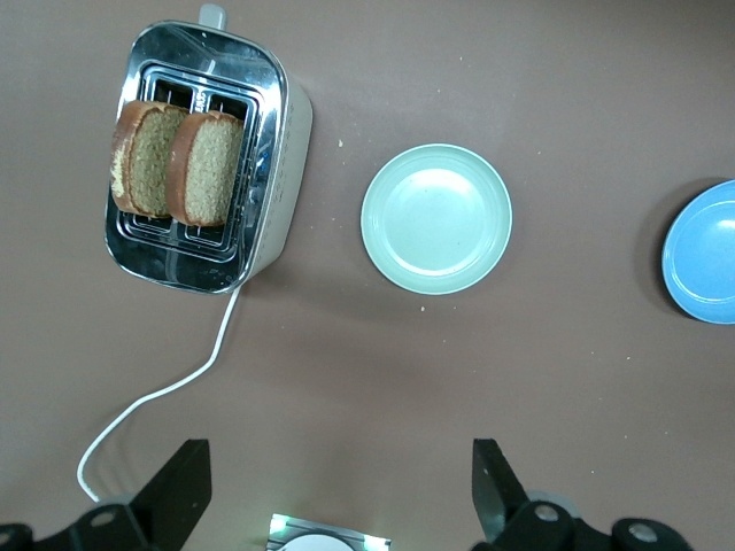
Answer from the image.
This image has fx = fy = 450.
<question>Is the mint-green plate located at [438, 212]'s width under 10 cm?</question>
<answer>Nope</answer>
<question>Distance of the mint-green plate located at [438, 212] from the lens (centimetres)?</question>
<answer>Around 60.1 cm.</answer>
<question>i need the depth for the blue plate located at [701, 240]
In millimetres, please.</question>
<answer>The camera is 600 mm from the blue plate located at [701, 240].</answer>
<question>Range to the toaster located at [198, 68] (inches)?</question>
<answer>It's roughly 15.7 in from the lens.</answer>
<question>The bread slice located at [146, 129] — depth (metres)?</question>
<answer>0.384 m or so.</answer>
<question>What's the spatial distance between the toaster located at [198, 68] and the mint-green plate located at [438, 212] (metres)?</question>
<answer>Looks like 0.334 m.</answer>
